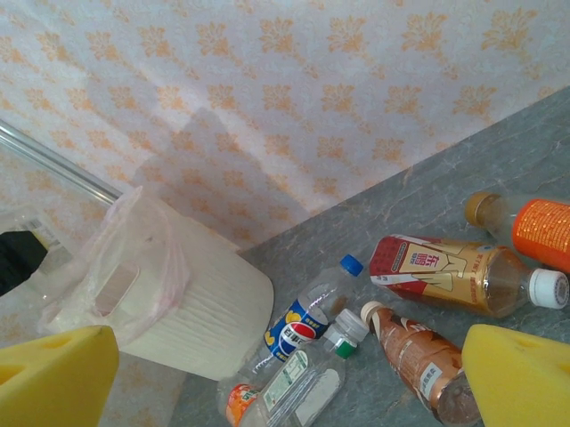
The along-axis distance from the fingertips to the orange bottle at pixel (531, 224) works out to 193 millimeters.
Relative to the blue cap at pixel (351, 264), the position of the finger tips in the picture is lower.
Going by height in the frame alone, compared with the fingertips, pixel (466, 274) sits higher.
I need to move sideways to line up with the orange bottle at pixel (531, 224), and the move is 209 millimeters right.
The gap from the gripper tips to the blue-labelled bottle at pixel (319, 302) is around 391 millimeters.
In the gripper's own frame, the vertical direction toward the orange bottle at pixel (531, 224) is down.
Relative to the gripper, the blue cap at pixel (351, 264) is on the right.
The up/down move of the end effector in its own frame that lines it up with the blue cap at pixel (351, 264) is 201 millimeters down.
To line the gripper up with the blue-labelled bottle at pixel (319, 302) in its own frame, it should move 41 millimeters right and 246 millimeters down.
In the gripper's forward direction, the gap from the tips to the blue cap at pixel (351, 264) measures 325 millimeters.
